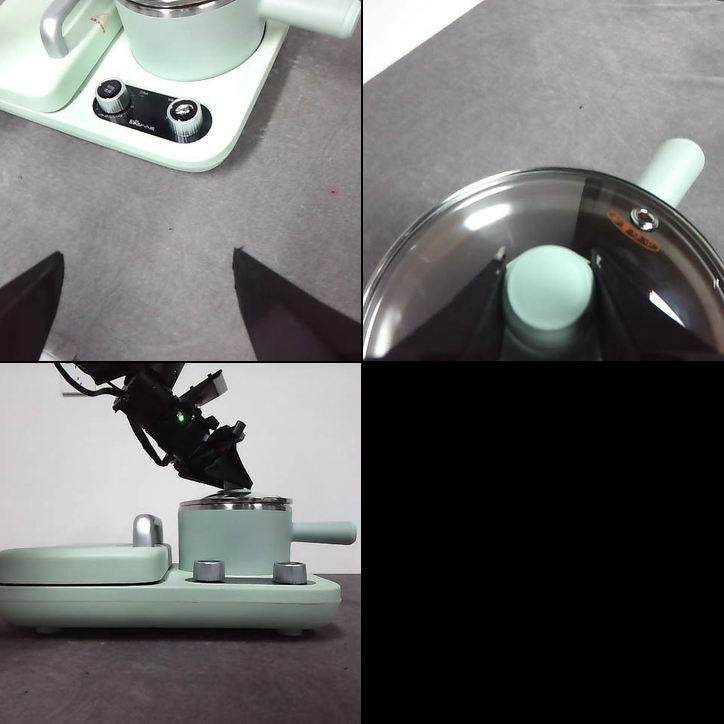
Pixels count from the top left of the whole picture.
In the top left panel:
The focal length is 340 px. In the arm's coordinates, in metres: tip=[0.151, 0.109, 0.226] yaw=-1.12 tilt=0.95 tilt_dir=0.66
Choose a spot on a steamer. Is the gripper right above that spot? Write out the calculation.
Steamer: pixel (198, 45)
Spot straight below the gripper: (210, 338)
Offset right in the picture ≈ 0.021 m (measured in the arm's xy plane; from this camera angle, the point appears left of the landing spot)
Offset up in the picture ≈ 0.241 m
Picture right, in the arm's axes = (cos(yaw), sin(yaw)) = (cos(-1.12), sin(-1.12)) = (0.436, -0.900)
Picture up, in the arm's axes = (-sin(yaw), cos(yaw)) = (0.900, 0.436)
Move = offset right × picture right + offset up × picture up = 0.021 × (0.436, -0.900) + 0.241 × (0.900, 0.436) = (0.226, 0.086) m
New position = tip + move = (0.151, 0.109) + (0.226, 0.086) = (0.377, 0.195) m
Length of the move = √(0.226² + 0.086²) = 0.242 m
Lined up (within 0.02 m)? 0.242 ≥ 0.02, so no
